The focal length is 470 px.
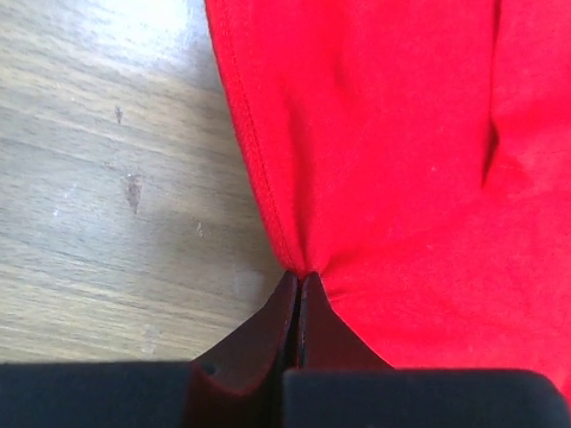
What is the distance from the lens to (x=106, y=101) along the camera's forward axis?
0.515ft

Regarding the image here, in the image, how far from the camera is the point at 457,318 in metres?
0.192

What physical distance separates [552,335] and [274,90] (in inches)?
6.58

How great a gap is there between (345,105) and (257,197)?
45 millimetres

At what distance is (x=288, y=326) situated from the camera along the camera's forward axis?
98 mm

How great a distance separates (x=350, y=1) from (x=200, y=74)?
0.056m

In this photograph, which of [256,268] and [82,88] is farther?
[256,268]

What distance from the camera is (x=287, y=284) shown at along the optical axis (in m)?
0.128

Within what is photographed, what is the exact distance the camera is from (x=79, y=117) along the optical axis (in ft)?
0.516

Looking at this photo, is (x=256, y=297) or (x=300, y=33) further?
(x=256, y=297)

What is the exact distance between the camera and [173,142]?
0.163 metres

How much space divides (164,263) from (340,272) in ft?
0.213

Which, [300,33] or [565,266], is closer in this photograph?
[300,33]

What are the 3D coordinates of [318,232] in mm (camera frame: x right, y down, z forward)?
(12, 7, 166)

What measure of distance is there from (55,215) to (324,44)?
0.109 metres

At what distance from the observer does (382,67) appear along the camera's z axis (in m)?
0.162

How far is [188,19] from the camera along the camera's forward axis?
0.153m

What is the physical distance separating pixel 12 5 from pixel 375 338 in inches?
6.65

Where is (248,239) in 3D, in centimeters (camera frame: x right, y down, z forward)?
(-1.4, 1.0, 17.6)

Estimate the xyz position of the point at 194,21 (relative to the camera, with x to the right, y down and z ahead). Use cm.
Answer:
(-2.9, -6.2, 15.4)

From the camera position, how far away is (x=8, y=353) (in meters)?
0.176
